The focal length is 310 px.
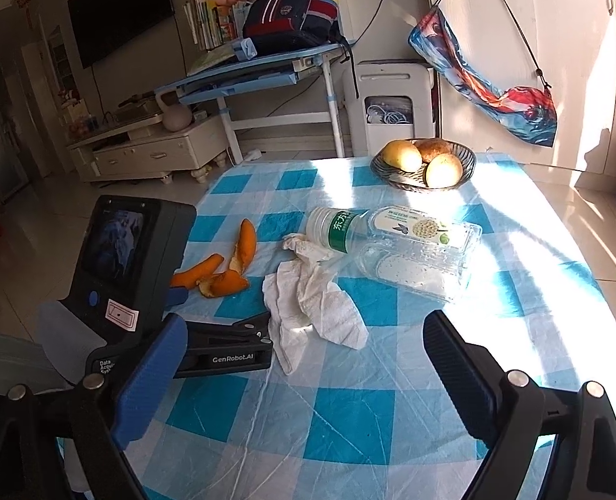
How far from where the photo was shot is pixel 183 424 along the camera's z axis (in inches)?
7.54

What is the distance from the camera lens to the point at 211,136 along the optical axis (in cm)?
150.9

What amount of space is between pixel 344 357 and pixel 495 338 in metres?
0.118

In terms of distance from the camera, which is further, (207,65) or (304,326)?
(207,65)

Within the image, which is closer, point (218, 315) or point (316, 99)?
point (218, 315)

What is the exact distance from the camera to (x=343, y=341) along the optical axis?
0.230 metres

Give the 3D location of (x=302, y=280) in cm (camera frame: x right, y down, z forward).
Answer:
(-0.5, 2.8, 27.8)

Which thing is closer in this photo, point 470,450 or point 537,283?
point 470,450

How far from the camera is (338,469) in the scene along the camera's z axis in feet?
0.508

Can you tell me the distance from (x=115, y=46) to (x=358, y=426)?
96.24 inches

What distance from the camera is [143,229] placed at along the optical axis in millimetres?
149

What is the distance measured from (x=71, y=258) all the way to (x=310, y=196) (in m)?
1.517

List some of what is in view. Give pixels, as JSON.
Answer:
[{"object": "clear plastic box", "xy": [421, 257]}]

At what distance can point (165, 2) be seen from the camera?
1.185m

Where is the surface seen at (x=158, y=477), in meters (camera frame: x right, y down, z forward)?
(-0.104, 0.164, 0.155)

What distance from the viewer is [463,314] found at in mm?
225

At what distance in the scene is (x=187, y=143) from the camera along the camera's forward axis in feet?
4.585

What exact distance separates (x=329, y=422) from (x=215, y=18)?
1.596m
